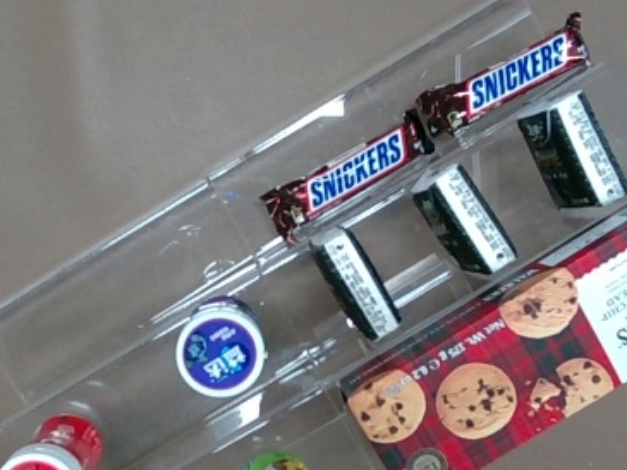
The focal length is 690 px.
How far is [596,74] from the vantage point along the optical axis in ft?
1.676

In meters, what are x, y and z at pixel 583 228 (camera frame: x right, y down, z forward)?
(0.188, -0.003, 0.499)

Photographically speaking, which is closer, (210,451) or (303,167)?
(210,451)

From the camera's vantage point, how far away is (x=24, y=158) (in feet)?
1.817

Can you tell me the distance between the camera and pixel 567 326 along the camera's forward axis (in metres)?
0.424

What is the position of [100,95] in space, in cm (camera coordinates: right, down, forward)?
(-17.5, -11.5, 55.9)

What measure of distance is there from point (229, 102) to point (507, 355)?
0.985ft

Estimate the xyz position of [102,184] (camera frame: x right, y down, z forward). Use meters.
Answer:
(-0.176, -0.042, 0.561)

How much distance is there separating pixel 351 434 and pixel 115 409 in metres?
0.225

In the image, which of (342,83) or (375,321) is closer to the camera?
(375,321)

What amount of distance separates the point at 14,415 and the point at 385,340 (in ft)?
1.008

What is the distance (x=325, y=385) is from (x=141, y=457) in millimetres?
208

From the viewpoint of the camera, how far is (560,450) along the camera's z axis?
0.607 metres

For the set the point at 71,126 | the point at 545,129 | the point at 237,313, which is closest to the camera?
the point at 237,313

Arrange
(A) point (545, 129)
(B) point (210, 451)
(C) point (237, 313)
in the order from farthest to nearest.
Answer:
(B) point (210, 451), (A) point (545, 129), (C) point (237, 313)

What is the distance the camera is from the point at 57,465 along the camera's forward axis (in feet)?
1.314

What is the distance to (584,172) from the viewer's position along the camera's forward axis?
0.440m

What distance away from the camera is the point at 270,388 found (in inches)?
20.76

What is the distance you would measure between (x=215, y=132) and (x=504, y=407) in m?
0.310

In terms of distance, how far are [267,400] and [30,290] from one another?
0.222 metres

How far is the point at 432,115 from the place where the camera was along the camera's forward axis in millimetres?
479

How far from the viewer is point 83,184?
0.559 metres

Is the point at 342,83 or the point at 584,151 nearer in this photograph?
the point at 584,151
